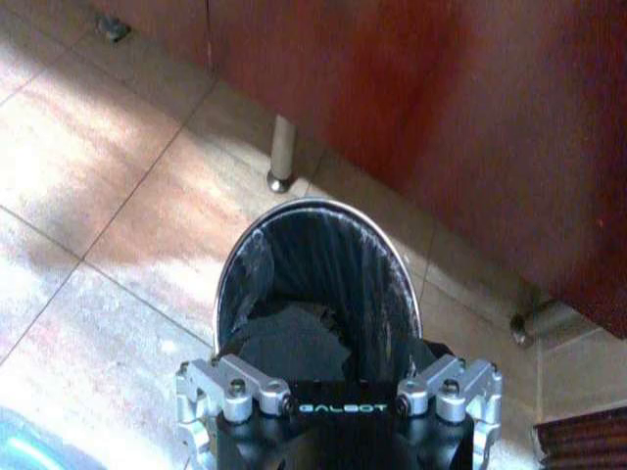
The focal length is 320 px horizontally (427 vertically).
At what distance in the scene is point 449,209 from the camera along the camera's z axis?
499mm

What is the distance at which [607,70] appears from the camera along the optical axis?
12.60 inches

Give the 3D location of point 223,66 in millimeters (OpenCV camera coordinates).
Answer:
(-152, -217, 522)

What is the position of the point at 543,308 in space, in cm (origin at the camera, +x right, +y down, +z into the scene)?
(47.3, 10.4, 65.8)

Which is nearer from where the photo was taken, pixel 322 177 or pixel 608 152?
pixel 608 152

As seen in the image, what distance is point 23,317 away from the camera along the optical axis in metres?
0.509

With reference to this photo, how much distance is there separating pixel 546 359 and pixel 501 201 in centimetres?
39.6

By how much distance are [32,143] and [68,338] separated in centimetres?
32.5

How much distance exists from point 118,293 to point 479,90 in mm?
606

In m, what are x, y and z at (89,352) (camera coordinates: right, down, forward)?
(-0.366, 0.134, 0.511)

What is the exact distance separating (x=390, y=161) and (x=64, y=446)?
58.0 cm

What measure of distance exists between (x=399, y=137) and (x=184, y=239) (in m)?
0.422

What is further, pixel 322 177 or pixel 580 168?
pixel 322 177

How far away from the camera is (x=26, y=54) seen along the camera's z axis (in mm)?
696

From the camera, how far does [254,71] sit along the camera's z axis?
0.504 m

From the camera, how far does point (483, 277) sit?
74.5 cm

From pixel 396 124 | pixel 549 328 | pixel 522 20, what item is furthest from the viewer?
pixel 549 328

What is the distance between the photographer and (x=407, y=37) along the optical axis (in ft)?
1.255

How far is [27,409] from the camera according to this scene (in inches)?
18.37

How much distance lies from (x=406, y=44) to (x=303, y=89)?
0.162 meters

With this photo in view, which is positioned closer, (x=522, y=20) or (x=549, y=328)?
(x=522, y=20)

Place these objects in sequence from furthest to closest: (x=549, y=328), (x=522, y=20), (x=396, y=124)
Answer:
(x=549, y=328)
(x=396, y=124)
(x=522, y=20)

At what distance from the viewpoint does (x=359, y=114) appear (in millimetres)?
470
